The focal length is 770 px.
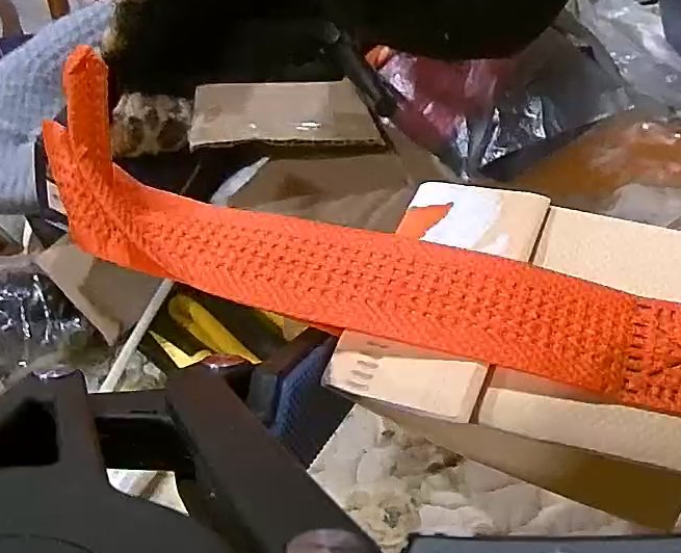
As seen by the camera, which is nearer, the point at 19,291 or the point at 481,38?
the point at 481,38

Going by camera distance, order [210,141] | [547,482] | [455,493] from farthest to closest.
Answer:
[210,141]
[455,493]
[547,482]

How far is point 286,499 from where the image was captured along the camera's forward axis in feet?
0.238

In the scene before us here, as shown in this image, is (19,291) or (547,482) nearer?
(547,482)

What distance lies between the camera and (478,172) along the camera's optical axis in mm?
239

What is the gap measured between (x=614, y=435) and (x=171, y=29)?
0.204 m

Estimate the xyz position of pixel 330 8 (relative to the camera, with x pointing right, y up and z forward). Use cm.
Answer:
(-0.5, 7.2, 20.5)

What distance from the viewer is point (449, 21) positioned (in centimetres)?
20.7

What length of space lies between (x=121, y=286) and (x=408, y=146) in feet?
0.429

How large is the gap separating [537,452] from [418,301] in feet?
0.096

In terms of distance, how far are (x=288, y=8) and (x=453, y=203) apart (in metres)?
0.178

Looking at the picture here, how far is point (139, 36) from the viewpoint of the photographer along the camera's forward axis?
0.812ft

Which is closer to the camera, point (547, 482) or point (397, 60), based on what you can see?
point (547, 482)

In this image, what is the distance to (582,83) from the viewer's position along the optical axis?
24.3 cm

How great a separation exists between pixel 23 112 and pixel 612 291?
0.961 ft

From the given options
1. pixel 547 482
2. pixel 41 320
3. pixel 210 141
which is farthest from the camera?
pixel 41 320

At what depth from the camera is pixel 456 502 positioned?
0.200 metres

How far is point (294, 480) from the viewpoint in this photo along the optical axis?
0.076m

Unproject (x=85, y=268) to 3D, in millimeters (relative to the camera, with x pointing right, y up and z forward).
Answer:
(-105, 0, 308)

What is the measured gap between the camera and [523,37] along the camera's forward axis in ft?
0.700

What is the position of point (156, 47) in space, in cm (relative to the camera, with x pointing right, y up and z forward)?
(-6.5, 7.3, 25.2)

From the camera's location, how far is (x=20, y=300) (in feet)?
0.990
